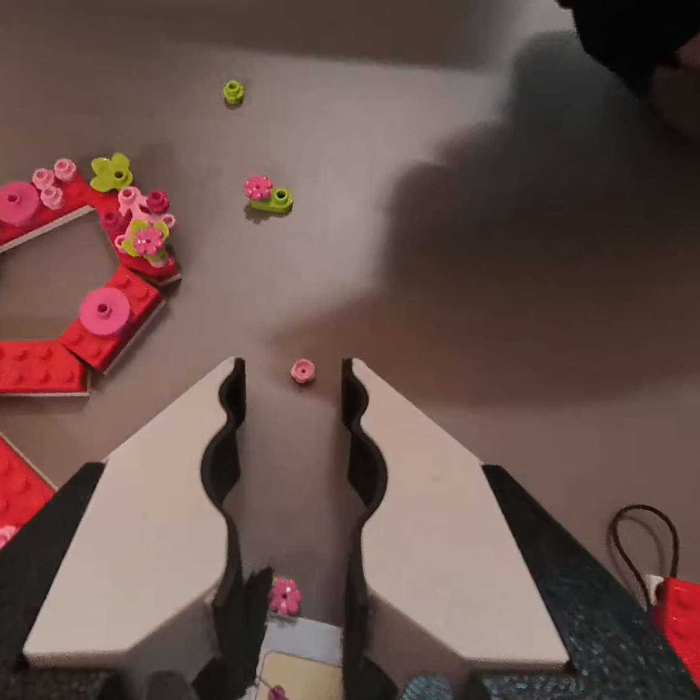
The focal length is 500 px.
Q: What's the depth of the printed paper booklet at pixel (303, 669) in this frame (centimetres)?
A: 13.3cm
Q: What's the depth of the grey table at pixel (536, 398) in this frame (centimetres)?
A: 16.9cm
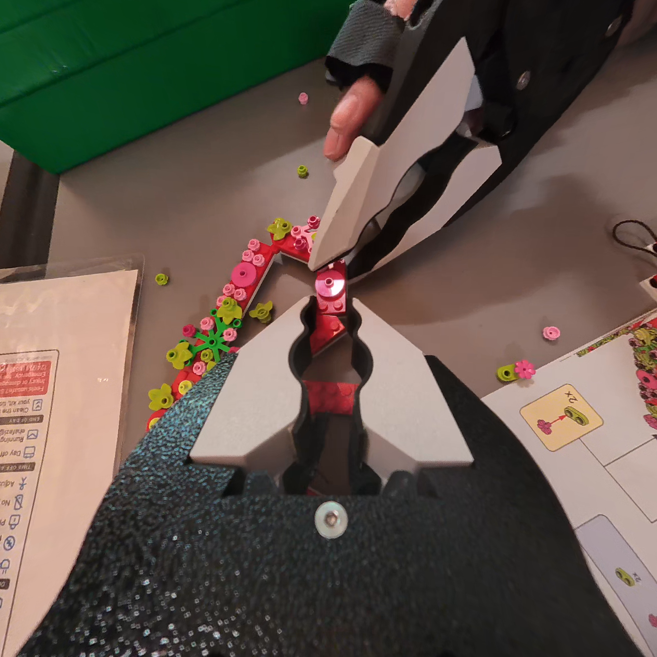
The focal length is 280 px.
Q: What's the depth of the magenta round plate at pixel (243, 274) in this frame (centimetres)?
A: 17.1cm
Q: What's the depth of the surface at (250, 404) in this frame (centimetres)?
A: 7.6cm
